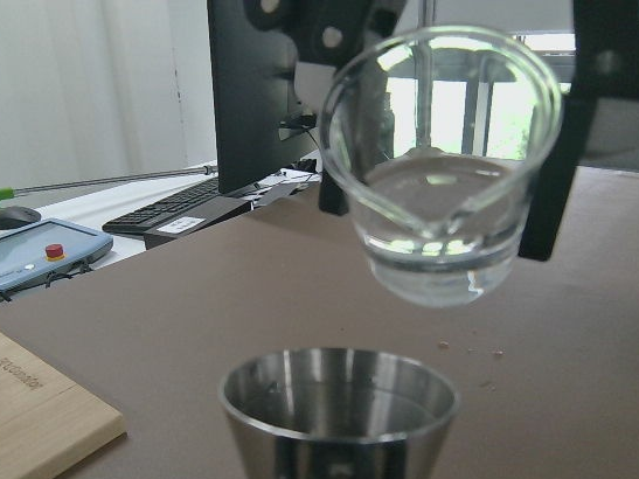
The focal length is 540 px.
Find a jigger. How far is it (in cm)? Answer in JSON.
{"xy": [340, 429], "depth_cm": 12.4}
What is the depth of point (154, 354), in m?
0.514
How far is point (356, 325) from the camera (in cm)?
54.6
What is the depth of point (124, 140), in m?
2.531
